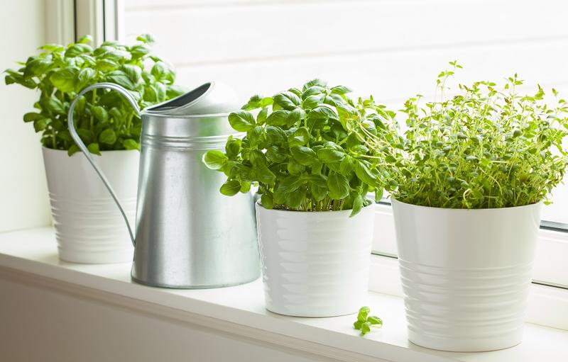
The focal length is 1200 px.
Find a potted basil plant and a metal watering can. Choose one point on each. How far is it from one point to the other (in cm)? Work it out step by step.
Potted basil plant: pixel (308, 194), depth ≈ 118.6 cm
Metal watering can: pixel (186, 195), depth ≈ 128.5 cm
Difference across the image ≈ 12.9 cm
Depth difference = 128.5 − 118.6 = 9.9 cm
Total distance = √(difference across the image² + depth difference²) = √(12.9² + 9.9²) = 16.3 cm
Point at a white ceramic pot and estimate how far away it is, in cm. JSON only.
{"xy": [466, 273], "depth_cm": 107.6}
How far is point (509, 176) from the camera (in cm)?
108.0
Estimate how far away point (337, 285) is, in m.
1.200
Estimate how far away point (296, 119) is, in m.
1.156
